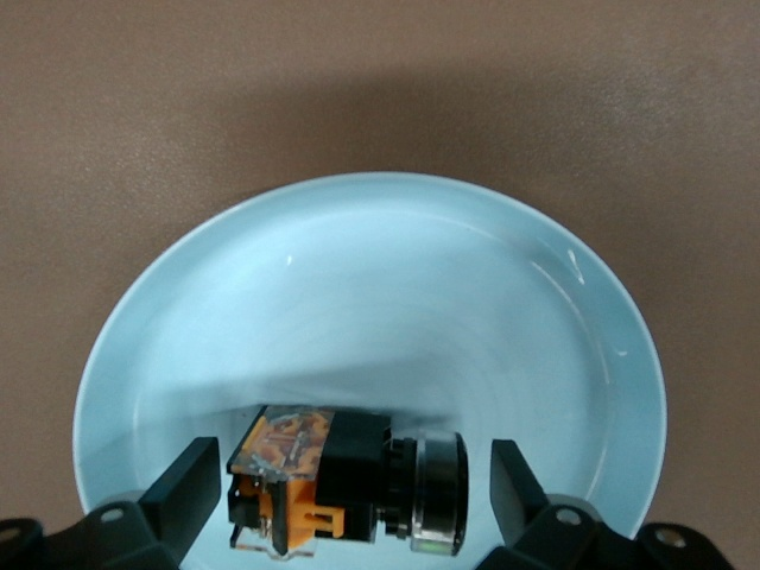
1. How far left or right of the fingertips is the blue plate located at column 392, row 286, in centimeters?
Right by 1.3 cm.
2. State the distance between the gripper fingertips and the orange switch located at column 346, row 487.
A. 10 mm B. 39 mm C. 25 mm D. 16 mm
B.
